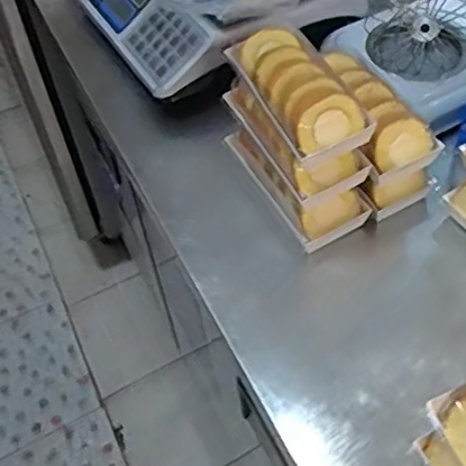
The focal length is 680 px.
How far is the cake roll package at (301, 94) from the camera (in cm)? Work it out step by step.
Opposite edges: (255, 32), (345, 152)
True span ≈ 15.5 cm
Span in pixels = √((345 - 255)² + (152 - 32)²) = 150 px
Distance = focal length × true span / span in pixels = 680 × 15.5 / 150 = 70.3 cm
